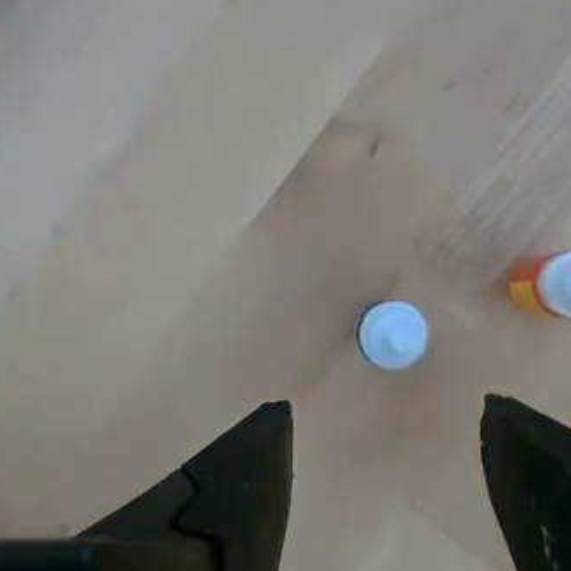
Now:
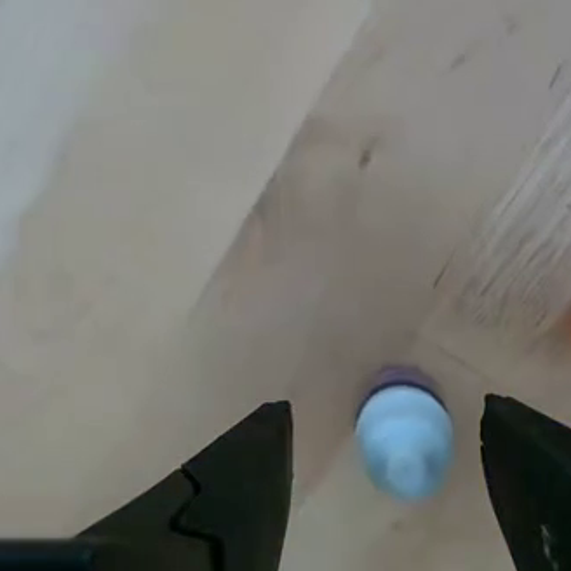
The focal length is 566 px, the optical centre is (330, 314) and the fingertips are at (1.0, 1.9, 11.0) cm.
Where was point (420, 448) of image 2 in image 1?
[403, 337]
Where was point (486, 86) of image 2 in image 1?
[464, 107]
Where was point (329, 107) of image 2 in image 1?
[350, 109]
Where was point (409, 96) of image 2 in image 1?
[409, 108]
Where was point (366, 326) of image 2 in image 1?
[362, 270]
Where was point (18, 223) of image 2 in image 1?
[99, 170]
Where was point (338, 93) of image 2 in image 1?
[358, 99]
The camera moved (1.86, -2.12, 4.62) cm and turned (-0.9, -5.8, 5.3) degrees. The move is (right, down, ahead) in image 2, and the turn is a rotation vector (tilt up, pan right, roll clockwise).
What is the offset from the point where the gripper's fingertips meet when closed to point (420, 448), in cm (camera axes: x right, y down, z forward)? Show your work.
Same point in image 1: (403, 337)
Lens distortion: small
With the camera's turn undone = (403, 337) rotated by (0.9, 5.8, -5.3) degrees = (464, 319)
Shift in y = 319 - 448 = -129 px
Pixels from centre = 319 - 314 = 5 px
Depth = (focal length * move down - pixels from centre * move ahead) / shift = (566 * (-2.12) - 5 * 4.62) / (-129) = (-1199.92 - 23.1) / (-129) = -1223.02 / (-129) = 9.5 cm
Right of the camera = (x - centre x) * depth / focal length = (420 - 330) * 9.5 / 566 = 1.5 cm
Down from the camera = (y - centre y) * depth / focal length = (448 - 314) * 9.5 / 566 = 2.2 cm
Offset = (right, down, depth) - fingertips = (1.5, 2.2, 9.5) - (1.0, 1.9, 11.0) = (0.5, 0.3, -1.5) cm
Would the fingertips close on that exact spot? yes
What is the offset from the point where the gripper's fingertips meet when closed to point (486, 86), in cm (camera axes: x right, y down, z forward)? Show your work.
Same point in image 1: (464, 107)
Lens distortion: small
With the camera's turn undone = (464, 107) rotated by (0.9, 5.8, -5.3) degrees = (506, 76)
Shift in x = 506 - 486 = 20 px
Pixels from centre = 506 - 330 = 176 px
Depth = (focal length * move right - pixels from centre * move ahead) / shift = (566 * 1.86 - 176 * 4.62) / 20 = (1052.76 - 813.12) / 20 = 239.64 / 20 = 12.0 cm
Right of the camera = (x - centre x) * depth / focal length = (486 - 330) * 12.0 / 566 = 3.3 cm
Down from the camera = (y - centre y) * depth / focal length = (86 - 314) * 12.0 / 566 = -4.8 cm
Offset = (right, down, depth) - fingertips = (3.3, -4.8, 12.0) - (1.0, 1.9, 11.0) = (2.3, -6.7, 1.0) cm
Would the fingertips close on that exact spot? no
